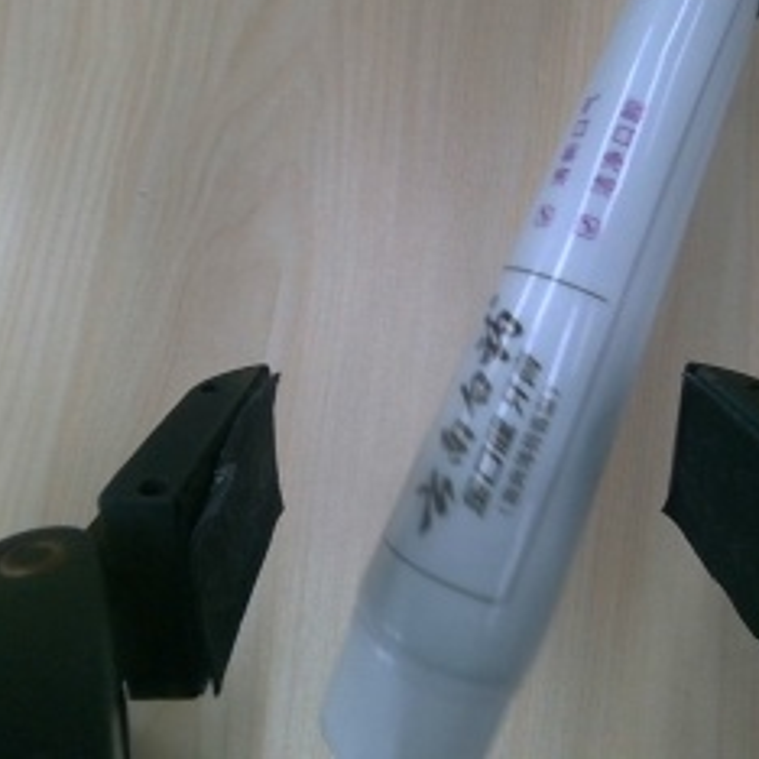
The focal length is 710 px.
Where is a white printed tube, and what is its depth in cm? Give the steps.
Pixel: (471, 556)
Edge pixels: (473, 340), (625, 397)
Apparent size = sqrt((625 - 473)**2 + (397 - 340)**2) = 162 px
Real size ~ 2.3 cm
Depth = focal length * real size / apparent size = 710 * 2.3 / 162 = 10.1 cm
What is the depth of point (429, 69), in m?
0.21
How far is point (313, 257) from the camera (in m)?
0.20
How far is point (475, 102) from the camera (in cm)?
20.3
